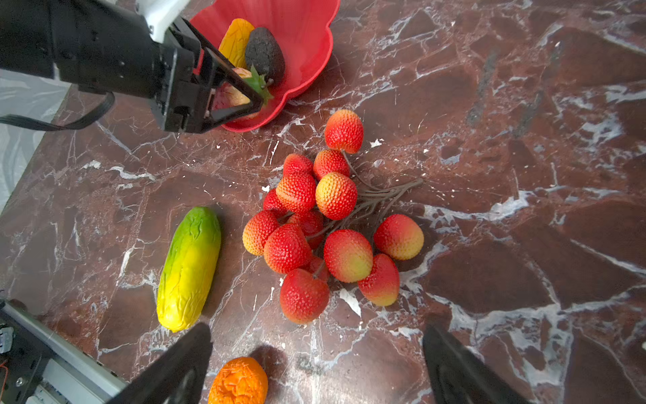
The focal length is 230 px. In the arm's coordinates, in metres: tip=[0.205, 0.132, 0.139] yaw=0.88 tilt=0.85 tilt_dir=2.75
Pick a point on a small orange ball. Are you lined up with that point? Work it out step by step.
Small orange ball: pixel (240, 380)
Spot straight below the gripper: (358, 307)
Offset right in the image ~ -0.098 m
Offset up in the image ~ -0.052 m
Image right, in the arm's axes = (cos(yaw), sin(yaw)) = (cos(0.88), sin(0.88)) = (0.637, 0.771)
Image up, in the arm's axes = (-sin(yaw), cos(yaw)) = (-0.771, 0.637)
Move = offset right * image right + offset up * image up = -0.098 * (0.637, 0.771) + (-0.052) * (-0.771, 0.637) = (-0.022, -0.109) m
New position = tip + move = (0.205, 0.132) + (-0.022, -0.109) = (0.183, 0.023) m
Length of the move = sqrt((-0.022)**2 + (-0.109)**2) = 0.111 m
Lined up (within 0.02 m)? 0.111 >= 0.02, so no
